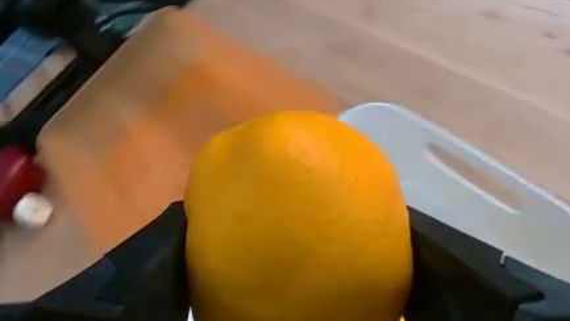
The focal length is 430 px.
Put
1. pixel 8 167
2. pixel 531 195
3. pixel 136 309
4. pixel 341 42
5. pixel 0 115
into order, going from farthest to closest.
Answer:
pixel 0 115
pixel 8 167
pixel 341 42
pixel 531 195
pixel 136 309

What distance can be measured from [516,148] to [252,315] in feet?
0.835

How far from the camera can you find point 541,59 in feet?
0.990

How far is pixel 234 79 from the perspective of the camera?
0.424 m

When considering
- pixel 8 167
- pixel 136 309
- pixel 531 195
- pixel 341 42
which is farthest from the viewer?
pixel 8 167

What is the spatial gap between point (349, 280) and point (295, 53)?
35.1 centimetres

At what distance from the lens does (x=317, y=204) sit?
0.081 metres

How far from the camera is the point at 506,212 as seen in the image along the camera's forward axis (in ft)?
0.705

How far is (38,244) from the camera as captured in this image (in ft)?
1.414

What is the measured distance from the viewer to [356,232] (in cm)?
8.1

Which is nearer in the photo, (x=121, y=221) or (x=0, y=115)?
(x=121, y=221)

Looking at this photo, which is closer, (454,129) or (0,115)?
(454,129)

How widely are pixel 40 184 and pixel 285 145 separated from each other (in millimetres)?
461

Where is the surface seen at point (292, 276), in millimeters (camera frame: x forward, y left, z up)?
(80, -1, -21)

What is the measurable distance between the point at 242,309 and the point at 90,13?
0.491 m

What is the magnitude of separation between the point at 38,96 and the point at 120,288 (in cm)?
58.3

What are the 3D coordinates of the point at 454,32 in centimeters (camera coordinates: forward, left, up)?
(34.3, -13.4, 10.2)

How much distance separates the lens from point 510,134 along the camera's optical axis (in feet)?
0.938

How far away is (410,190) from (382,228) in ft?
0.618

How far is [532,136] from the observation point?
0.280 metres

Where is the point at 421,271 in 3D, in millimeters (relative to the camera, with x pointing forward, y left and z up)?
(89, -28, -22)

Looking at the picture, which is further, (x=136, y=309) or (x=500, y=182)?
(x=500, y=182)

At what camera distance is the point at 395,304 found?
8.6 centimetres
